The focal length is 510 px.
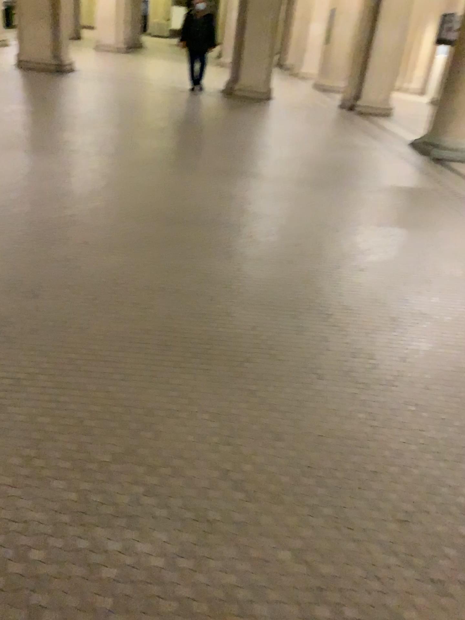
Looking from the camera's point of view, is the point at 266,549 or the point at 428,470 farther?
the point at 428,470

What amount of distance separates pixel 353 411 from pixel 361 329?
678 millimetres

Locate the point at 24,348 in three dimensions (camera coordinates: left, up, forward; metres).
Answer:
(0.85, -0.19, 2.12)

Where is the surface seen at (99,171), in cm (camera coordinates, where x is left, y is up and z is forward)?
(114, 113, 442)

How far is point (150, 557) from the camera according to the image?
1.37 m

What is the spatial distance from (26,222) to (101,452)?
6.80ft

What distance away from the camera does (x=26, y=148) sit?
4.86 meters

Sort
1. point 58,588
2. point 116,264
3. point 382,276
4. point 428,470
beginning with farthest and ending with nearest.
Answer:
point 382,276 > point 116,264 > point 428,470 > point 58,588

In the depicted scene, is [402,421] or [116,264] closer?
[402,421]

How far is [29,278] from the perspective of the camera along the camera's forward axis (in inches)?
104

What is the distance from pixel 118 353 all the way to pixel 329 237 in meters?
2.08

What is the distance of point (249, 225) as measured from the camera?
12.2ft

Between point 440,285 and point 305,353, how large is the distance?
136 cm

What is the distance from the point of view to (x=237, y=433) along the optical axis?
1.84 meters

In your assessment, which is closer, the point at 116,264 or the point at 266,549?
the point at 266,549

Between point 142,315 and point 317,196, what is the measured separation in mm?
2633

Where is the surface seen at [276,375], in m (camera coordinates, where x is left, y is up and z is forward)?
(-0.19, -0.31, 2.18)

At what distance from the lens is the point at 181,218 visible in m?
3.69

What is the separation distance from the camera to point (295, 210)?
13.6ft

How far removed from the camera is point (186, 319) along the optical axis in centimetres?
248

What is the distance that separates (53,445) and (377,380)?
4.43ft

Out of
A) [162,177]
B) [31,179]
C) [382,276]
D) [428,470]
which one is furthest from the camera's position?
[162,177]

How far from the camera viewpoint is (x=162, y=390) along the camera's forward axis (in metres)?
2.00
